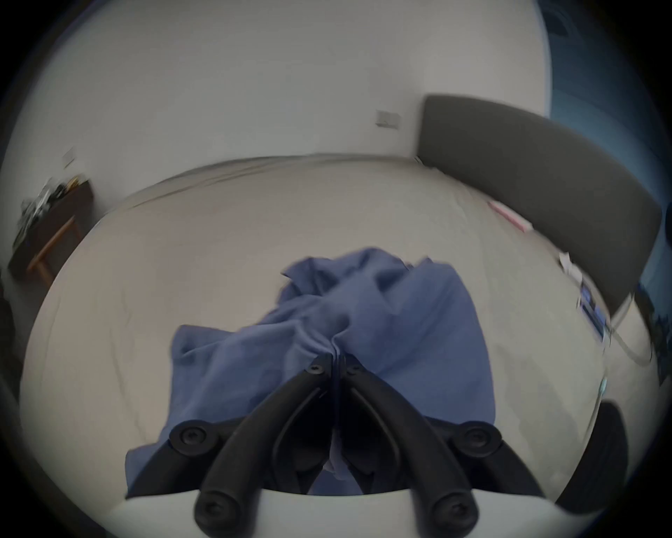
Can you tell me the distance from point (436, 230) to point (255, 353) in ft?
1.457

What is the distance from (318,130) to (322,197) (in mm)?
737

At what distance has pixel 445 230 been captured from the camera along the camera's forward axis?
1.413 ft

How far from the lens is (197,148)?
76.4 cm

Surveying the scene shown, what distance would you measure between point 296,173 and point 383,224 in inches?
18.37

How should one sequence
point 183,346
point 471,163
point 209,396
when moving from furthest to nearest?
point 471,163, point 183,346, point 209,396

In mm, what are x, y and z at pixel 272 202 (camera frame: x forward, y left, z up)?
(492, 171, 179)

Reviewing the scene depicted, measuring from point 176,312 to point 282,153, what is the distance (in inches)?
41.13

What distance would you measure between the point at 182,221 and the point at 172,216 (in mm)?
86

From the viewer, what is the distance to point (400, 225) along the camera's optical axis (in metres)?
0.430

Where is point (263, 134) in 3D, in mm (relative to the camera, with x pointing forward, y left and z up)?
(866, 396, 730)

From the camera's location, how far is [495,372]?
0.593 ft

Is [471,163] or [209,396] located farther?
[471,163]

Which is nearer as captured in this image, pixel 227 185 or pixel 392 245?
pixel 392 245

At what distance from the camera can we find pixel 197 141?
0.740m

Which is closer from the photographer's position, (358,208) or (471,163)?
(358,208)

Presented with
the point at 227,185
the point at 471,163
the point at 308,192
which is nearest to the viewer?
the point at 308,192

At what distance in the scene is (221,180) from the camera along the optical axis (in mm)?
672

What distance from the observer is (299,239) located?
36.6cm

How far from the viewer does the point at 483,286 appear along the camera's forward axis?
0.297 metres

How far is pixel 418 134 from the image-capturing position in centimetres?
110.8

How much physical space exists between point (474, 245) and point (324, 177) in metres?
0.532

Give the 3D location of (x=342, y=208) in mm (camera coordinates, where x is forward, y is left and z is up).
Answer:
(474, -15, 150)
